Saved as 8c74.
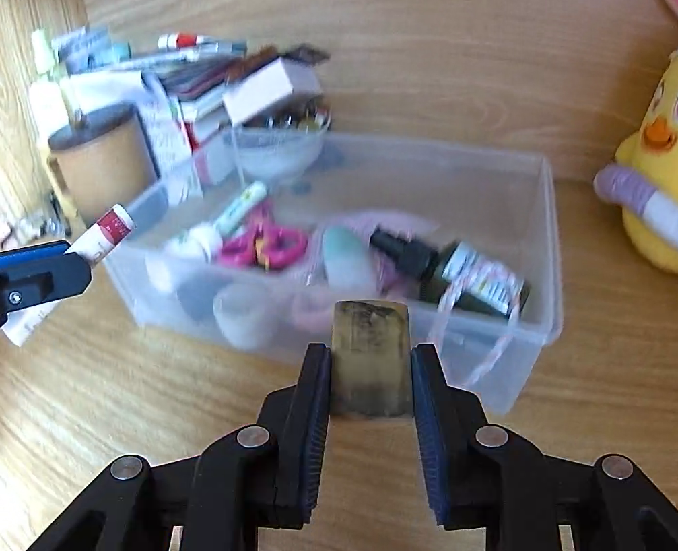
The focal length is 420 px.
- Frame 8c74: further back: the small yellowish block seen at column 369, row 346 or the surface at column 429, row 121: The surface at column 429, row 121
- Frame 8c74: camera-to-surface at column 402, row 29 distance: 33 centimeters
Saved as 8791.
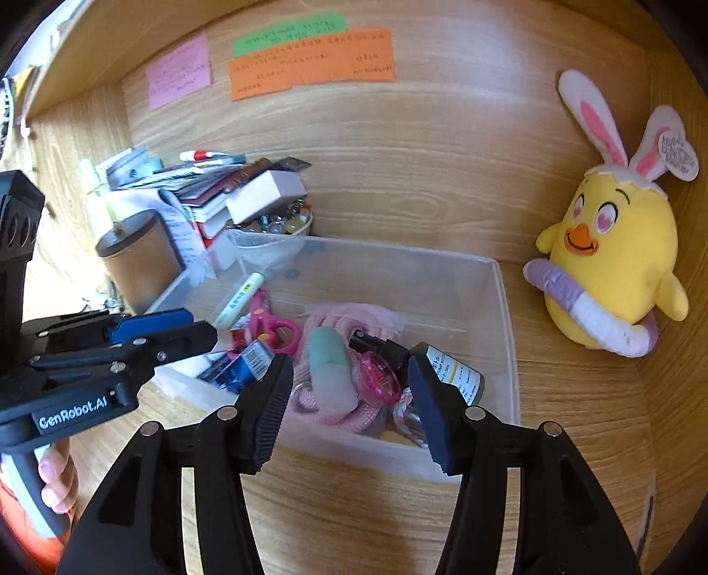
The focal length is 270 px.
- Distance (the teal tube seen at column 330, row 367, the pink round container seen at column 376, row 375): 3 centimeters
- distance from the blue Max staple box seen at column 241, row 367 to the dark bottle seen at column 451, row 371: 14 centimeters
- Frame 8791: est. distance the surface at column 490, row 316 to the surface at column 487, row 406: 7 centimeters
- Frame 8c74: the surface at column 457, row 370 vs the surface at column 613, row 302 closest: The surface at column 457, row 370
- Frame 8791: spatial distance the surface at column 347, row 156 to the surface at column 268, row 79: 14 centimeters
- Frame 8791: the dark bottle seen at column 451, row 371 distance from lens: 16 centimeters
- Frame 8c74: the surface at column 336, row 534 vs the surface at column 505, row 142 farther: The surface at column 505, row 142
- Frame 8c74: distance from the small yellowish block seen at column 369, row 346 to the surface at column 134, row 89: 34 centimeters
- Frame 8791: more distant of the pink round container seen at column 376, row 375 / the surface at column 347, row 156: The surface at column 347, row 156
